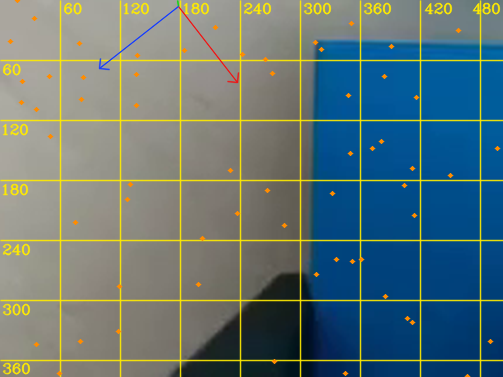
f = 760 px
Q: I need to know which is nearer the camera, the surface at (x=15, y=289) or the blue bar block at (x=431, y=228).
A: the blue bar block at (x=431, y=228)
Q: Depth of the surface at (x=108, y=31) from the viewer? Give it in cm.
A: 10.9 cm
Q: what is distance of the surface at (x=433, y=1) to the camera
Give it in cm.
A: 9.9 cm
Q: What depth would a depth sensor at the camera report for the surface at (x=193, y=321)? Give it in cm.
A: 11.4 cm
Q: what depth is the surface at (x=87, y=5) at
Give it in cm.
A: 10.8 cm
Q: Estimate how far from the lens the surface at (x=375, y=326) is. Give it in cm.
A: 9.3 cm
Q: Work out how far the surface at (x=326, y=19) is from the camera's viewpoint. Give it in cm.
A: 10.2 cm
